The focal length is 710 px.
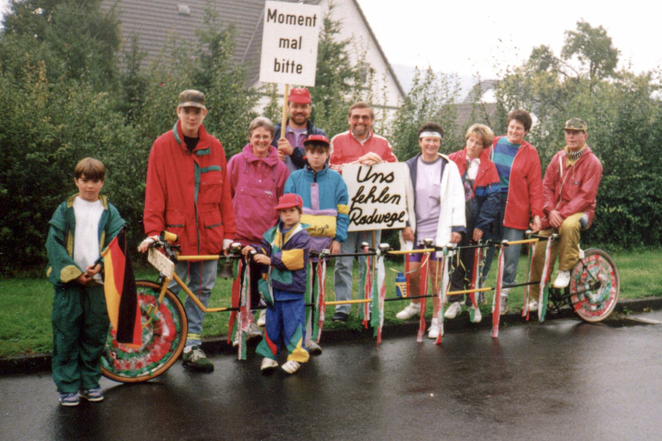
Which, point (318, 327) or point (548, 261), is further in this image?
point (548, 261)

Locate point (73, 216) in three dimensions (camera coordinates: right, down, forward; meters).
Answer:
(-1.86, -0.03, 5.12)

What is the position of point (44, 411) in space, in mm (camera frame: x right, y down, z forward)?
(-1991, 1326, 4926)

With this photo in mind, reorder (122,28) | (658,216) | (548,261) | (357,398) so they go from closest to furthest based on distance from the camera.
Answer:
(357,398) → (548,261) → (658,216) → (122,28)

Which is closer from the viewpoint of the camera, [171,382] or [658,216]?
[171,382]

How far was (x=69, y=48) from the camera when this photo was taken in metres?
20.3

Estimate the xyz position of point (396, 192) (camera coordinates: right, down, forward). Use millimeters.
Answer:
(696, -296, 7539)

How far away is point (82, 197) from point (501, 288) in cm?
448

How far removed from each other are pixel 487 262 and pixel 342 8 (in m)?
29.0

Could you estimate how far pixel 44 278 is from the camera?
394 inches

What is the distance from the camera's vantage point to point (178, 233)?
5.95 m

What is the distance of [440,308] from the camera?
7195 millimetres

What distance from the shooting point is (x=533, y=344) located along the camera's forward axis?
23.8 ft

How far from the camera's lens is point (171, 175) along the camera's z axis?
5910 millimetres

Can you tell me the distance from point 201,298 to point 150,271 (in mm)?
4812

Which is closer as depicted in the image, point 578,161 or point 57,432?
point 57,432

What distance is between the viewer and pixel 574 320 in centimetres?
853

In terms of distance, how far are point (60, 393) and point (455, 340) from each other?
3951 millimetres

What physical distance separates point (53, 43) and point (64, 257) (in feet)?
58.3

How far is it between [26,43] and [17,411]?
1559cm

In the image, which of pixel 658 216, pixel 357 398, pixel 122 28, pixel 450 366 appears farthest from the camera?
pixel 122 28

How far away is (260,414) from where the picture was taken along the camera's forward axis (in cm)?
498

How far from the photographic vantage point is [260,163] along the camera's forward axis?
6680mm
